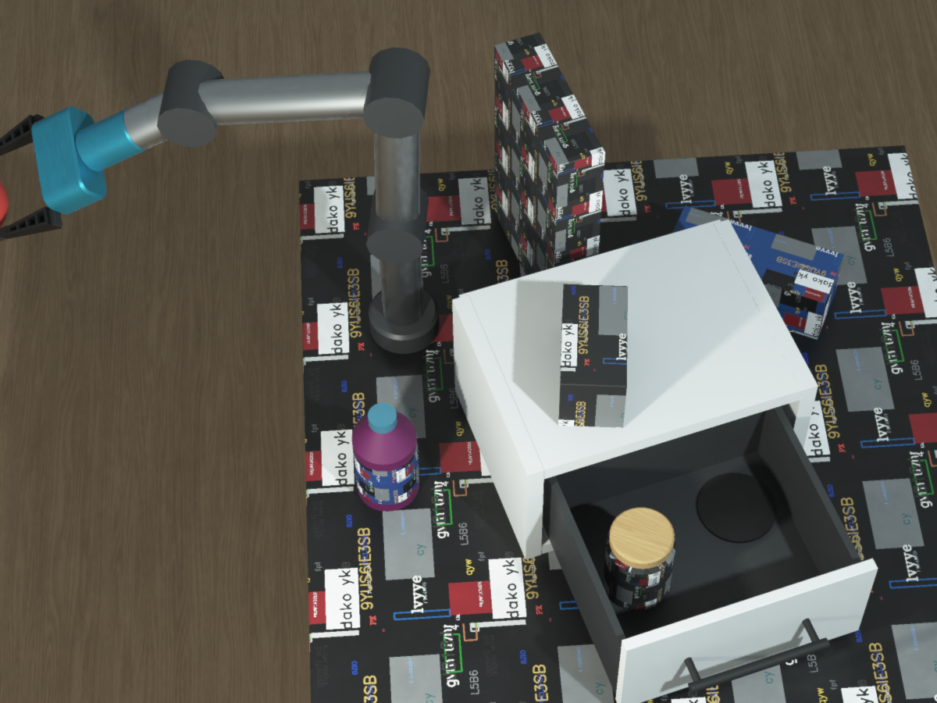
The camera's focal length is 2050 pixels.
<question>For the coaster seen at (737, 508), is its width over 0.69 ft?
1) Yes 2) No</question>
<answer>2</answer>
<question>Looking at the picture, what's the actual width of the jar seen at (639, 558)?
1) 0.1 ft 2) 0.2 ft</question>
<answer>2</answer>
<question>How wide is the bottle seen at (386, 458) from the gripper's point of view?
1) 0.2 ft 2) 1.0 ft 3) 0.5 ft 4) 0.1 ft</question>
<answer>1</answer>
